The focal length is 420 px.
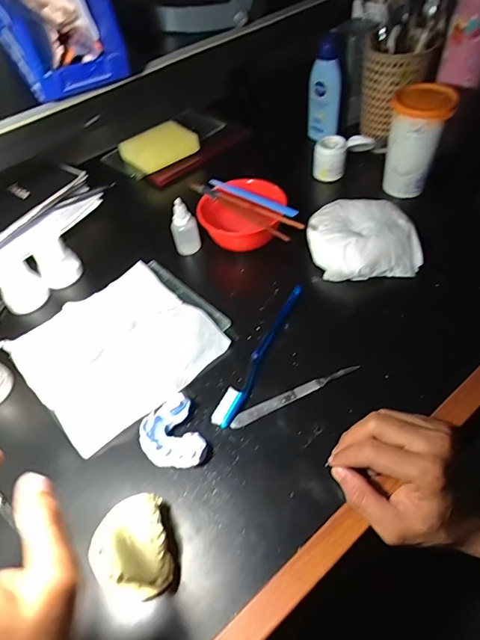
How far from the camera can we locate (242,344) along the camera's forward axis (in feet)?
1.51

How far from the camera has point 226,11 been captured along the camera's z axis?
0.54m

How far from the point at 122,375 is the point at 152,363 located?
0.03 m

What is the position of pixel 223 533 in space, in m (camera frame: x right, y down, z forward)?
(-0.013, 0.175, 0.345)

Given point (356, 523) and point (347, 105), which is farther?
point (347, 105)

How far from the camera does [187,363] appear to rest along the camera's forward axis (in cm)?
44.4

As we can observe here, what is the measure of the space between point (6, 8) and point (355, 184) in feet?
1.57

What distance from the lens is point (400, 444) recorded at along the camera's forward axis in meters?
0.33

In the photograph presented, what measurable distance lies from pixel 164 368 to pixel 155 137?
41.4cm

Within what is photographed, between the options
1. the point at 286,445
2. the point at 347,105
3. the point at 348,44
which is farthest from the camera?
the point at 347,105

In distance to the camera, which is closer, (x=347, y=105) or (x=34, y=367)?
(x=34, y=367)

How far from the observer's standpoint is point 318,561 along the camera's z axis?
1.054 feet

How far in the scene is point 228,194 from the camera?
1.774 ft

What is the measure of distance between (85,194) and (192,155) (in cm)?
18.2

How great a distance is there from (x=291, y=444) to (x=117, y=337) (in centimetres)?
22.0

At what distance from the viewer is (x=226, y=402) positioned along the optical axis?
1.329 ft

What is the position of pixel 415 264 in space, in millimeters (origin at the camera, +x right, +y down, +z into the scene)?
(204, -65, 488)

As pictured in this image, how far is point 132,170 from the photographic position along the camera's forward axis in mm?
681

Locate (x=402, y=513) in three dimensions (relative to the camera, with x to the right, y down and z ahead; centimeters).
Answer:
(12.3, 14.6, 31.8)

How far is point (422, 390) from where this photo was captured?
0.81 metres

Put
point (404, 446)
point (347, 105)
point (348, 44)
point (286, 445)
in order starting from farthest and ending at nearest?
point (347, 105) → point (348, 44) → point (286, 445) → point (404, 446)

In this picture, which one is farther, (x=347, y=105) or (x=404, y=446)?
(x=347, y=105)

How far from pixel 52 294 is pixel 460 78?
0.58 metres
